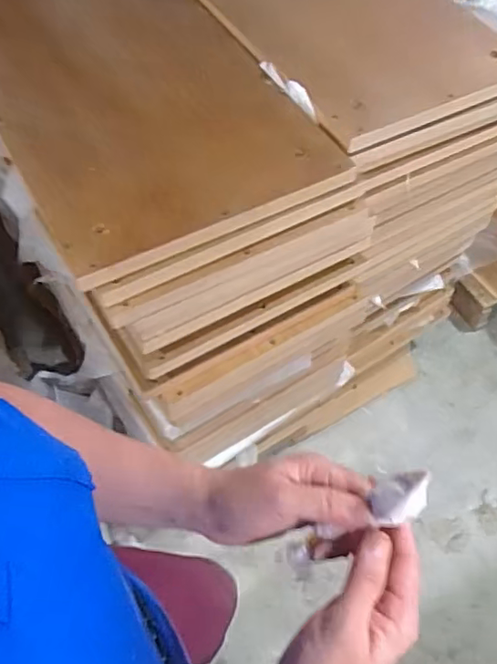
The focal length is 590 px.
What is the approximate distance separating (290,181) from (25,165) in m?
0.347

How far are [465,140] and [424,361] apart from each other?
2.414 feet

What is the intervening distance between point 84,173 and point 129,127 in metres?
0.125

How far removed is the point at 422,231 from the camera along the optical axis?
1.134m

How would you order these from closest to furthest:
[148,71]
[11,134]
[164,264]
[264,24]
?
1. [164,264]
2. [11,134]
3. [148,71]
4. [264,24]

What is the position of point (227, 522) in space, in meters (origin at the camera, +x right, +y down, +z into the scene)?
(-0.013, 0.120, 0.377)

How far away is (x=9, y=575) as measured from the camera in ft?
0.808

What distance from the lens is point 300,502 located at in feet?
1.180

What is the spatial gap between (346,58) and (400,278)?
1.444 ft

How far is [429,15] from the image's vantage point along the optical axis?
3.269ft

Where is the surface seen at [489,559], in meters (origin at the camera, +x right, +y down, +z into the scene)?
(0.554, 0.522, 1.342)

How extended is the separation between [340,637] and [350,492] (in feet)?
0.267

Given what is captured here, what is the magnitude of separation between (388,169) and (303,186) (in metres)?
0.238

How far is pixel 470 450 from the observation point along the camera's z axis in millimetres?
1482

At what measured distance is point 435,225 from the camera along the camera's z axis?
114.4cm

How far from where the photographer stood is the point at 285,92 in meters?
0.880

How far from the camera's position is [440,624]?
1.263 m

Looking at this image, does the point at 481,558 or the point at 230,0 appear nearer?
the point at 230,0

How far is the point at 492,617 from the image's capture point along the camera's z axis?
1.274 meters

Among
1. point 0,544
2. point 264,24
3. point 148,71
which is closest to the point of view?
point 0,544

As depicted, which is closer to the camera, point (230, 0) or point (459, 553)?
point (230, 0)

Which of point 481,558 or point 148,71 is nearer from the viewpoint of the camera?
point 148,71

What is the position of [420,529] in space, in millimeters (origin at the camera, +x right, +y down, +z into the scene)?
(406, 463, 1379)
